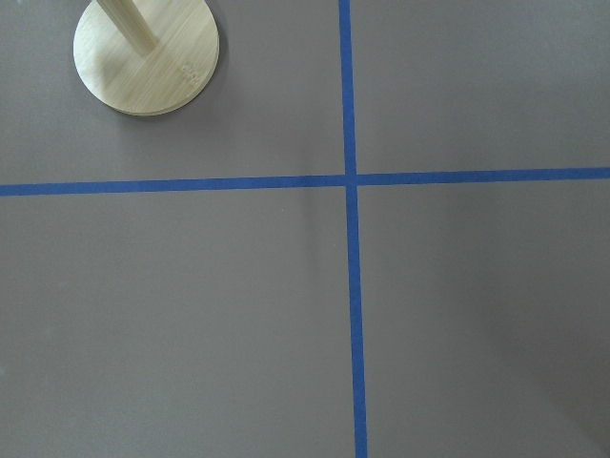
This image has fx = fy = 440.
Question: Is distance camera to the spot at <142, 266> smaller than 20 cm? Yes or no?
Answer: No.

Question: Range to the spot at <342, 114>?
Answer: 39.4 cm.

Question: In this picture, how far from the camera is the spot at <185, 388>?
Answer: 37.5 cm.

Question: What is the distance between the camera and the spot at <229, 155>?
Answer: 39.2 cm.

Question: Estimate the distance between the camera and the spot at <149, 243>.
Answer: 38.6 cm.

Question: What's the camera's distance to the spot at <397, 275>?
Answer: 38.0 cm.

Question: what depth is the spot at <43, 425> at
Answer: 37.4 cm.

